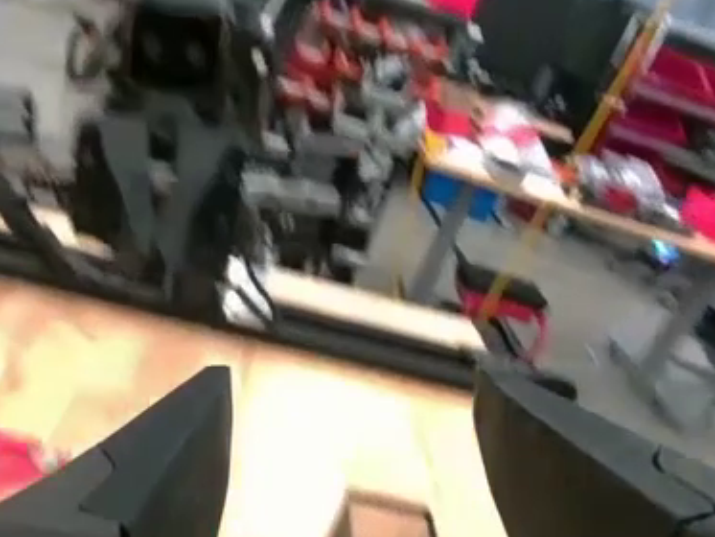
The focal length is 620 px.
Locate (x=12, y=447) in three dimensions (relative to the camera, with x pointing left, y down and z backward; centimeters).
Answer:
(24.0, 12.5, -40.2)

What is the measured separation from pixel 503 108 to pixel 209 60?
2736 mm

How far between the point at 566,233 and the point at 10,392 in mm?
5049

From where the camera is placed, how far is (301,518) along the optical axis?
1.491 feet

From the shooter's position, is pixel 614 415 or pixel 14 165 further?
pixel 614 415

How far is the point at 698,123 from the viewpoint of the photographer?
480.5 centimetres

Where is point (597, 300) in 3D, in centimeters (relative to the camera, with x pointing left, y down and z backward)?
(-143.3, 19.5, -390.7)

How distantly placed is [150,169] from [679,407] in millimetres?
3072

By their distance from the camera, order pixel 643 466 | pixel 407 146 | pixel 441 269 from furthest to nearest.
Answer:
pixel 441 269
pixel 407 146
pixel 643 466

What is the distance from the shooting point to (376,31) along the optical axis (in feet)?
6.751

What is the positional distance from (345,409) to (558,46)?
184.49 inches

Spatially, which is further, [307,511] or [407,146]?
[407,146]

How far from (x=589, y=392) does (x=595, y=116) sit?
8.990 ft

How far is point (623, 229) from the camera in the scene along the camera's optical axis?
237.4 cm

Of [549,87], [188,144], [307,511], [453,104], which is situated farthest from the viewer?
[549,87]

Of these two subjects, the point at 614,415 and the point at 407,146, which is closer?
the point at 407,146

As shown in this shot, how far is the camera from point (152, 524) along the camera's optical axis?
0.061 meters

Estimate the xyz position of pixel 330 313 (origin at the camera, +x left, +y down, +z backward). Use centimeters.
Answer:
(3.3, 5.3, -72.3)

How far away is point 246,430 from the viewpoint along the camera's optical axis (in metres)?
0.517

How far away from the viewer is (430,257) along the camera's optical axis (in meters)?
2.726

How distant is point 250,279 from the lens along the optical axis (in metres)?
0.671

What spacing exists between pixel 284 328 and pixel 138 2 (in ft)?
1.450

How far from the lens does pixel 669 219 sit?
2563mm
